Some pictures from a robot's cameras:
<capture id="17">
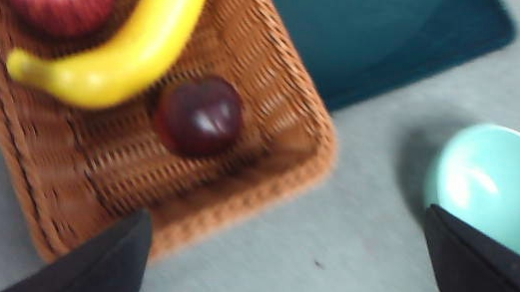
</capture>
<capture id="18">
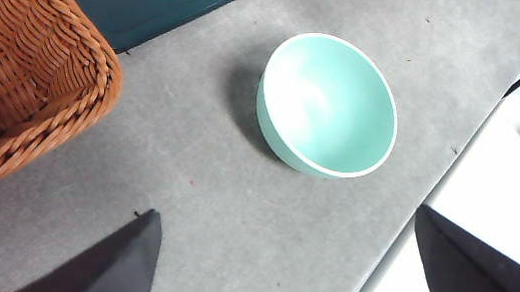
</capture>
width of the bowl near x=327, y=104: 12 centimeters.
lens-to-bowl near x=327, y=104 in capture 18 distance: 42 centimeters.
